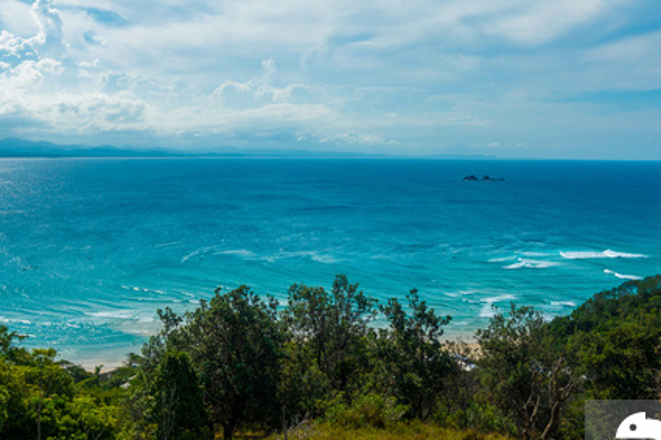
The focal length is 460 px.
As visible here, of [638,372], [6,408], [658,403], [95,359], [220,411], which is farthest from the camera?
[95,359]

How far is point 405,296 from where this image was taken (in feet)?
191

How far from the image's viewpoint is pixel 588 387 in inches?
1177

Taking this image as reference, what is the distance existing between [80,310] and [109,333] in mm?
8030

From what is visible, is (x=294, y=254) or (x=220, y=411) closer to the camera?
(x=220, y=411)

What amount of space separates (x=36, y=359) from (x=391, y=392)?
19.9 m

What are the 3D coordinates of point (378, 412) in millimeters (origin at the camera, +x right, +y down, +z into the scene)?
(1734, 6920, 16335)

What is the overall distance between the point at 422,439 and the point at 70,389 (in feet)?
61.2

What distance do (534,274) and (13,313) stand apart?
68785 millimetres

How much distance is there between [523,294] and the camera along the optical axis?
6047 centimetres

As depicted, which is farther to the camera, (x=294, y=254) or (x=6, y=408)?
(x=294, y=254)

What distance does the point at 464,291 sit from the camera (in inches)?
2384

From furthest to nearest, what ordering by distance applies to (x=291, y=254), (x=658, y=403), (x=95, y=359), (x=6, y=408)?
(x=291, y=254), (x=95, y=359), (x=6, y=408), (x=658, y=403)

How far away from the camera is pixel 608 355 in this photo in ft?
96.6

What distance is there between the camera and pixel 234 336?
23.0 metres

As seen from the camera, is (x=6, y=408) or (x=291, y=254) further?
(x=291, y=254)

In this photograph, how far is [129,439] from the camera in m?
20.7

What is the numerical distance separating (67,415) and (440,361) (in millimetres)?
17832

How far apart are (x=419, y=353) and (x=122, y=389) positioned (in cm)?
2507

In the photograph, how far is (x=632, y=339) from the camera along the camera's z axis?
98.2ft

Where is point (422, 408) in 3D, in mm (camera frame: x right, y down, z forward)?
(5032, 10347, 24978)

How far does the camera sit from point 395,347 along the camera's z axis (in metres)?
24.3

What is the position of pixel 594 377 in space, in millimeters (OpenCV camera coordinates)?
(17286, 10346, 29644)
